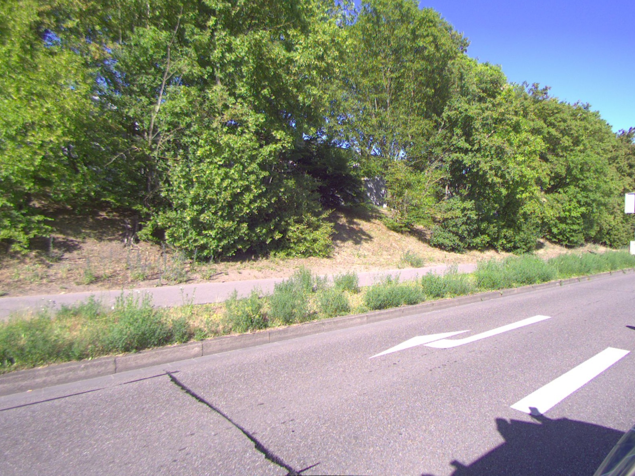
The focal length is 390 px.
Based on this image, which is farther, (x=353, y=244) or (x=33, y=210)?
(x=353, y=244)

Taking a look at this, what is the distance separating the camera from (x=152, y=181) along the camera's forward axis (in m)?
11.0

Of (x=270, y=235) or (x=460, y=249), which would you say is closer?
(x=270, y=235)

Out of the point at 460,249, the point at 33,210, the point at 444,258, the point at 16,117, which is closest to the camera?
the point at 16,117

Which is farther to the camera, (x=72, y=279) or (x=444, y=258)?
(x=444, y=258)

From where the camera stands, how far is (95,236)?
10.1 metres

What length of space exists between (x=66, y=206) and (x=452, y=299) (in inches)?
415

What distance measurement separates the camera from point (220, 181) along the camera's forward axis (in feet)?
32.6

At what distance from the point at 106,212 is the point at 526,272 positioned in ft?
40.2

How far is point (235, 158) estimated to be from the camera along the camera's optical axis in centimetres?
1069

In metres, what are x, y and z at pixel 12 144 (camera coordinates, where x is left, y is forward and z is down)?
(6.40, 8.40, -1.90)

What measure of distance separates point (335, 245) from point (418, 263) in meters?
3.16

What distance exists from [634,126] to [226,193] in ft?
145

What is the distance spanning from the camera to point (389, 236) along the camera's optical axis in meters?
17.3

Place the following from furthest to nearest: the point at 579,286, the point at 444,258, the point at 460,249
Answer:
the point at 460,249 > the point at 444,258 > the point at 579,286

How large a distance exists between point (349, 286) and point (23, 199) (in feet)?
25.9

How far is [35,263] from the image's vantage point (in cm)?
856

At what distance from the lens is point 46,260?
877 centimetres

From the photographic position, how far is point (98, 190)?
1021cm

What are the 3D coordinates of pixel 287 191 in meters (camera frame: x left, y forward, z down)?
(0.88, 11.61, -1.32)

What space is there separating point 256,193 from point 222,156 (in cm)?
124

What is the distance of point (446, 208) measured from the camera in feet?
57.8

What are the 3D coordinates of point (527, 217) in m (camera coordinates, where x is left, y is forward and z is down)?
(-11.36, 21.03, -1.08)
